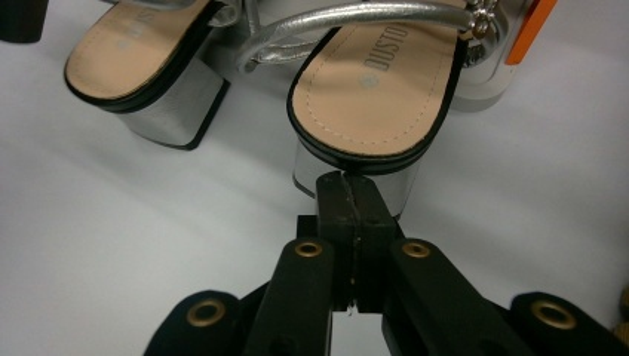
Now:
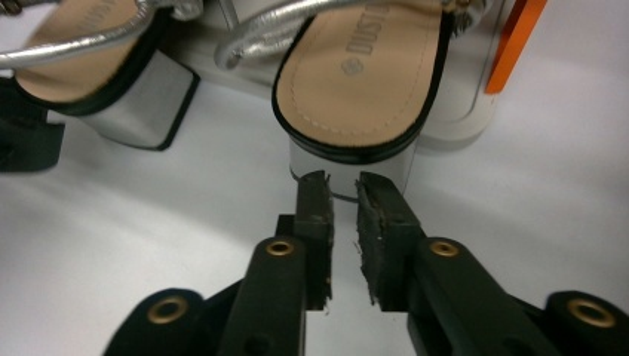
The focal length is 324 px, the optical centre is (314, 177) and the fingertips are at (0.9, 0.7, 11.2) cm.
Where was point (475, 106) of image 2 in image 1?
[496, 72]
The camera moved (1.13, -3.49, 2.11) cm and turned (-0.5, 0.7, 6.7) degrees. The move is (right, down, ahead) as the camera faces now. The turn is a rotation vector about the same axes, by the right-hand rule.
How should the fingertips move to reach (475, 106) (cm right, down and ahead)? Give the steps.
Same point in image 1: (496, 72)
Lens distortion: small
Without the rotation = (496, 72) rotated by (0.5, -0.7, -6.7) degrees = (478, 49)
Shift in y = 49 - 106 = -57 px
Pixels from centre = 49 - 177 = -128 px
Depth = (focal length * move down - pixels from centre * move ahead) / shift = (324 * (-3.49) - (-128) * 2.11) / (-57) = (-1130.76 - (-270.08)) / (-57) = -860.68 / (-57) = 15.1 cm
Right of the camera = (x - centre x) * depth / focal length = (475 - 314) * 15.1 / 324 = 7.5 cm
Down from the camera = (y - centre y) * depth / focal length = (106 - 177) * 15.1 / 324 = -3.3 cm
Offset = (right, down, depth) - fingertips = (7.5, -3.3, 15.1) - (0.9, 0.7, 11.2) = (6.6, -4.0, 3.9) cm
Between the fingers? no
